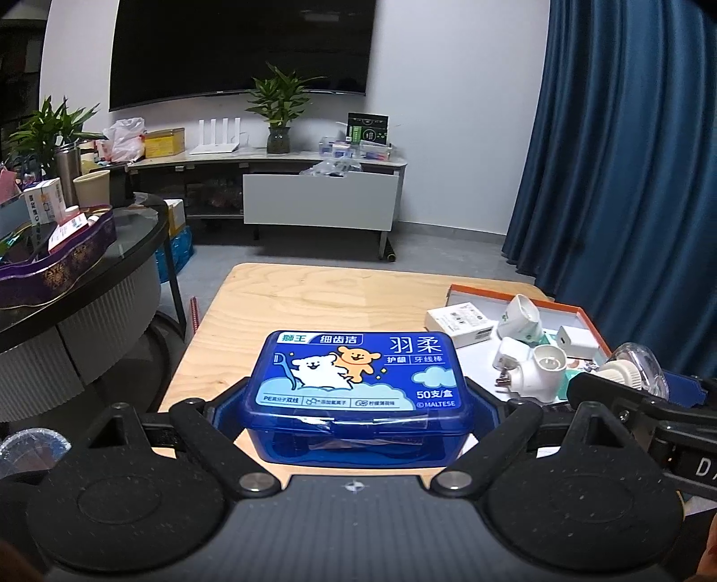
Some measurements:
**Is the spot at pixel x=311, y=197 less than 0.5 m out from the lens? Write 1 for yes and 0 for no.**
0

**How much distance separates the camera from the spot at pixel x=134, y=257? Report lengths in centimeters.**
About 44.7 cm from the camera.

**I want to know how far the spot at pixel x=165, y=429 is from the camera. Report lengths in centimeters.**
That's 8.3 cm.

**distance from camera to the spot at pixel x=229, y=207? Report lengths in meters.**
Roughly 1.373 m.

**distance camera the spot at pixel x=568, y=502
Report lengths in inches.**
I'd estimate 1.8 in.

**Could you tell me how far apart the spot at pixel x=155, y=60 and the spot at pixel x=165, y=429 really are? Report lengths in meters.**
Estimated: 1.882 m.

